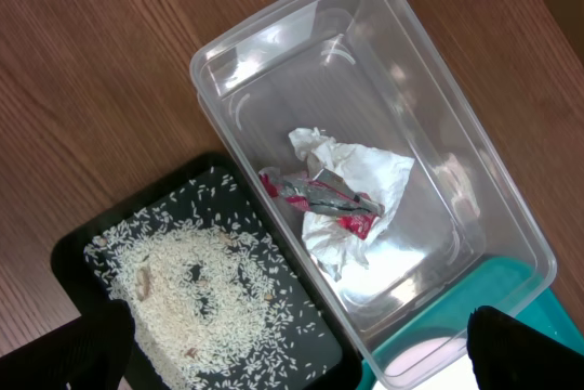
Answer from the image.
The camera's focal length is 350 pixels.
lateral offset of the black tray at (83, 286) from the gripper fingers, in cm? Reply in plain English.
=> Taken left-right from the claw, the black tray is located 21.3 cm left.
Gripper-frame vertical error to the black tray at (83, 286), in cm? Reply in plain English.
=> The up/down offset of the black tray at (83, 286) from the tool axis, in gripper coordinates, is 15.5 cm down.
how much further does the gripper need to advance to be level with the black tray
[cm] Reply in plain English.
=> The forward distance from the fingertips along the gripper's axis to the black tray is 19.4 cm.
